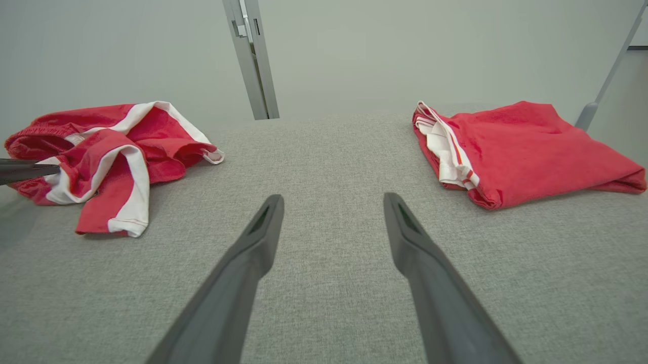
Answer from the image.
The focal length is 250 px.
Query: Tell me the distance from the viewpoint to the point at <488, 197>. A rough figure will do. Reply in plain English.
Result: Approximately 21 centimeters.
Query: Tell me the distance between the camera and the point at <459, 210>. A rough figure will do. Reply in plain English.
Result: Around 22 centimeters.
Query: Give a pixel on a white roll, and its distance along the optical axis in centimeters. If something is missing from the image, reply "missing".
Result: missing
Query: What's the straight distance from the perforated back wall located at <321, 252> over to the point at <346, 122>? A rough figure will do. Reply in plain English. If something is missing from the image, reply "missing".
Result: missing
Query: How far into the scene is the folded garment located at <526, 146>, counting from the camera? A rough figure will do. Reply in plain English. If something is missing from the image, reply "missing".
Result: 26 centimeters.
